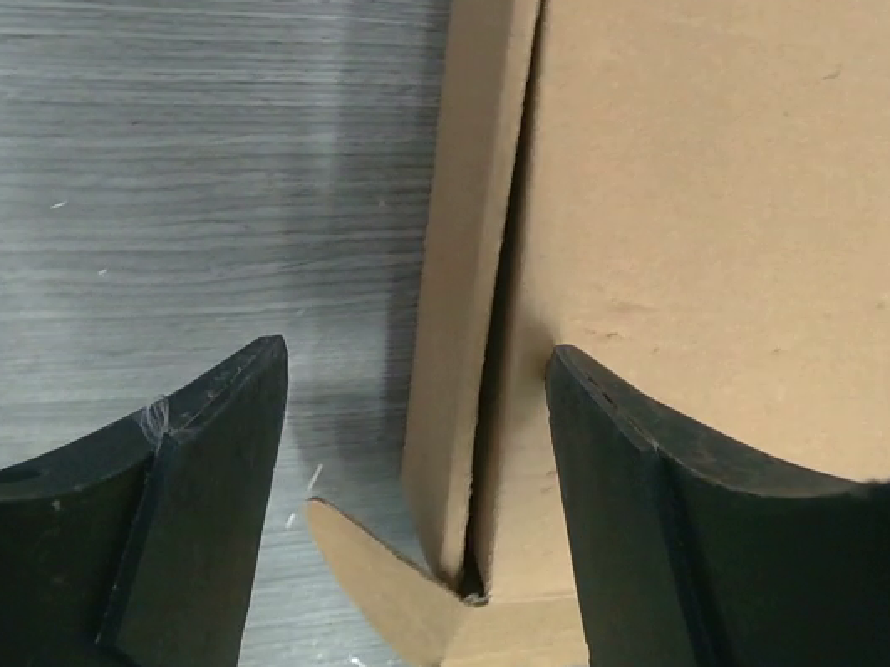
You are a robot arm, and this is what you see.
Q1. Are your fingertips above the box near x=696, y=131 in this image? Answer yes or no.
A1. No

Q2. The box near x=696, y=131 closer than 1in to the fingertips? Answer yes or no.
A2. No

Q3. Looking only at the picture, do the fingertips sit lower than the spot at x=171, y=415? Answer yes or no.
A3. No

